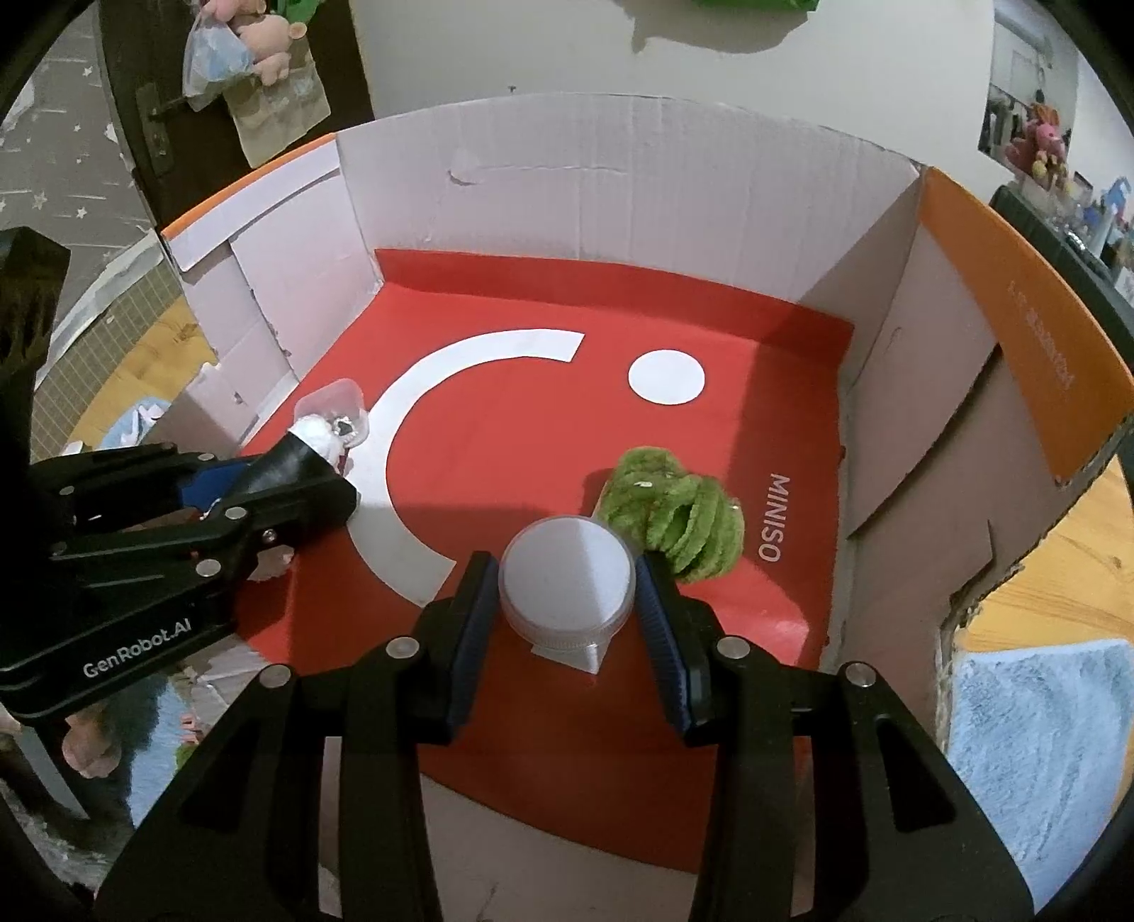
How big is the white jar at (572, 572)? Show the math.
Physical size ~ 4.0 cm
Edges: (531, 646), (599, 524)
Apparent size = sqrt((599 - 531)**2 + (646 - 524)**2) = 140 px
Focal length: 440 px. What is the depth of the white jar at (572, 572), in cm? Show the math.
Depth = focal length * physical size / apparent size = 440 * 4.0 / 140 = 12.6 cm
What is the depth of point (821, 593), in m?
0.117
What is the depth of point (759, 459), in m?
0.150
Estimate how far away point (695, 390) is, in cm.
17.3
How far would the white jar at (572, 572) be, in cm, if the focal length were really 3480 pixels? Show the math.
Depth = focal length * physical size / apparent size = 3480 * 4.0 / 140 = 99.4 cm
